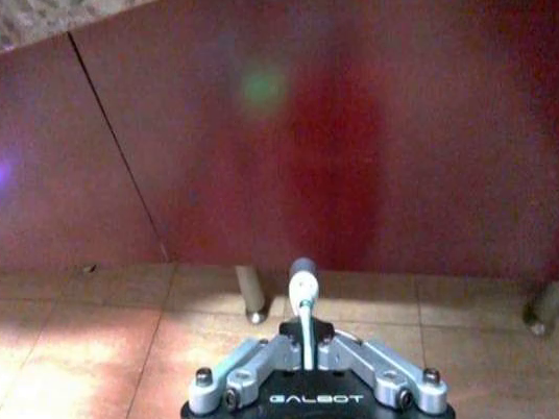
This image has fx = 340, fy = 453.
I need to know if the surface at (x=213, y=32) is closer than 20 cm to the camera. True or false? false
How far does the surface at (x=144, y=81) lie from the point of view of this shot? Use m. approx. 0.440 m
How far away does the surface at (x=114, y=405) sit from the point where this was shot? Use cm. approx. 72.3 cm
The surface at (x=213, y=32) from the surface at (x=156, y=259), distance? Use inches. approx. 14.9 in
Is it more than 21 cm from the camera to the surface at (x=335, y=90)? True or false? true
